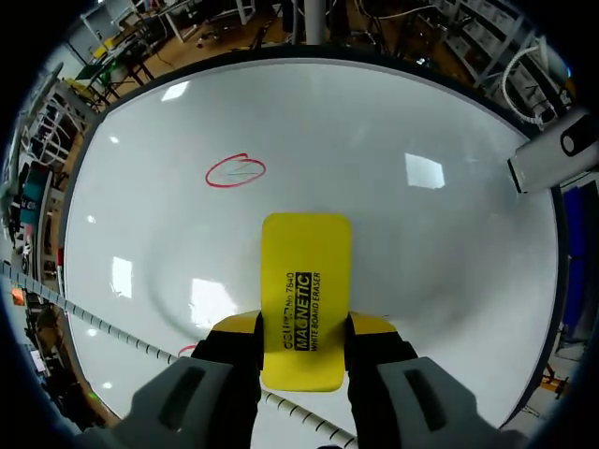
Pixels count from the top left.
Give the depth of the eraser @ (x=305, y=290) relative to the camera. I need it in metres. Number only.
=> 0.092
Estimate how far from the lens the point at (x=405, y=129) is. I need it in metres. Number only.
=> 0.143
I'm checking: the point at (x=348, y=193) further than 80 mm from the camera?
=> yes
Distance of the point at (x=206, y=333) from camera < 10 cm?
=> no
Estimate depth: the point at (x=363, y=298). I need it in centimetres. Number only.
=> 12.3
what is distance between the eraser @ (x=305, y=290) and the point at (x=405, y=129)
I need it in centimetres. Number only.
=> 15.7
